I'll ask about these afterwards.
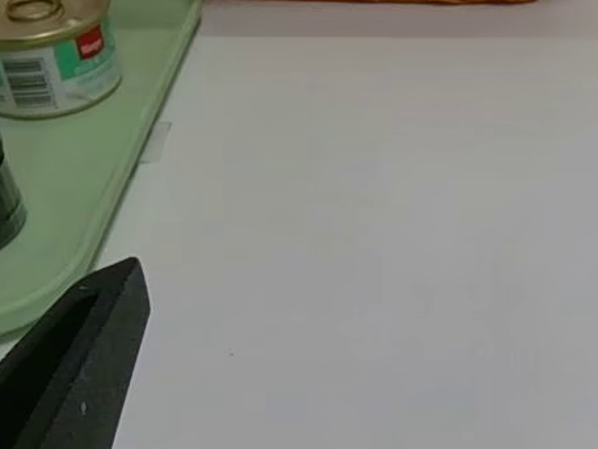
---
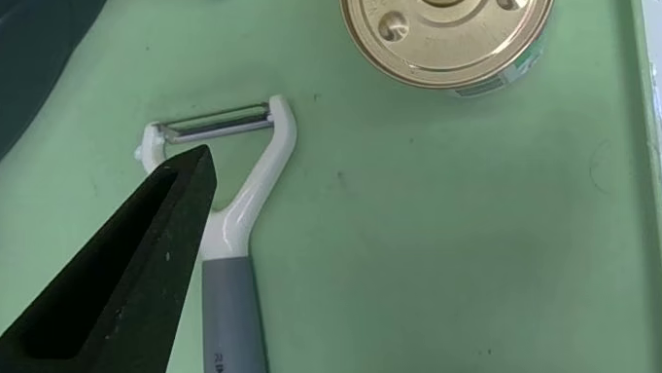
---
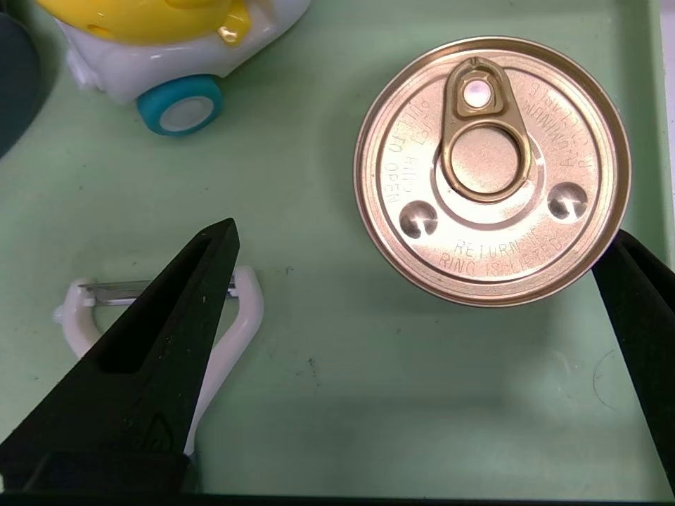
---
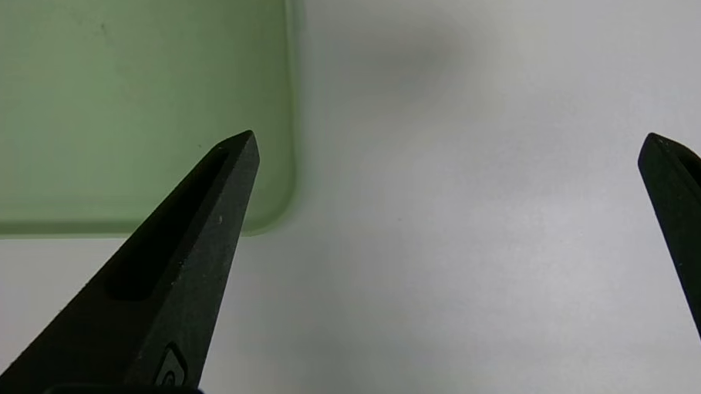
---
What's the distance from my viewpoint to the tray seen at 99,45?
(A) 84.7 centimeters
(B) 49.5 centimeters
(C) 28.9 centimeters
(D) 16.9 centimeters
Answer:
C
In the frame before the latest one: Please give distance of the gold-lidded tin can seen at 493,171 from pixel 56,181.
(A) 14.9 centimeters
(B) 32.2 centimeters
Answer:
A
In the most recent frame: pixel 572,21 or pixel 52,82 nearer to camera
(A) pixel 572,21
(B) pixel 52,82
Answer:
A
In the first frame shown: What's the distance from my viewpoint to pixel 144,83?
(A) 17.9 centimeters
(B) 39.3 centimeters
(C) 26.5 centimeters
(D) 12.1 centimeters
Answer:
B
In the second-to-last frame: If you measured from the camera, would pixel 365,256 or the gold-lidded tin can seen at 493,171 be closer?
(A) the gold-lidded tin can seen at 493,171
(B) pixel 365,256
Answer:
A
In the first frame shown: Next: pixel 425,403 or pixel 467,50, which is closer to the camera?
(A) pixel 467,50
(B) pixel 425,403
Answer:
B
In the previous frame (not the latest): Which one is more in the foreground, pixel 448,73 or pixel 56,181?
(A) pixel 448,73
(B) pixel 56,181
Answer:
A
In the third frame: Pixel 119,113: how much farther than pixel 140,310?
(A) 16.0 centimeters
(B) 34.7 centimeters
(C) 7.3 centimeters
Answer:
C
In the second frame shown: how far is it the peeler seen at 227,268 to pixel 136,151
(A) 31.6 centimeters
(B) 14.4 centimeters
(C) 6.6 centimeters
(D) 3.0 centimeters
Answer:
C
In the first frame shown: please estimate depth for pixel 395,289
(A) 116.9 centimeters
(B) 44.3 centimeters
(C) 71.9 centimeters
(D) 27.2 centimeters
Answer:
D
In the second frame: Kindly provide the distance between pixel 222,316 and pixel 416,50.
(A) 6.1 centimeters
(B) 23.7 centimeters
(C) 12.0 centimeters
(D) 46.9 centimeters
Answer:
C
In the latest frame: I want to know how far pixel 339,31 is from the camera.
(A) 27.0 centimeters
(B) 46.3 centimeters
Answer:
A
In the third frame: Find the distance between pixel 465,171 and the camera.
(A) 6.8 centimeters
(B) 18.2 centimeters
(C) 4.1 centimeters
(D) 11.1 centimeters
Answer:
D
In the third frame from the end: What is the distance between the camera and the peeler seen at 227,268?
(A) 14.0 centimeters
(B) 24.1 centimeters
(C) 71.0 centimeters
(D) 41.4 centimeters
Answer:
B
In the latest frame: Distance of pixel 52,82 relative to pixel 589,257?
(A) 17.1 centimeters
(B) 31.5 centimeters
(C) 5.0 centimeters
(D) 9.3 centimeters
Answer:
B
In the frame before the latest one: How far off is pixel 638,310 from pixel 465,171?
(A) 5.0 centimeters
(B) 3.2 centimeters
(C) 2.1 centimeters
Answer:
A
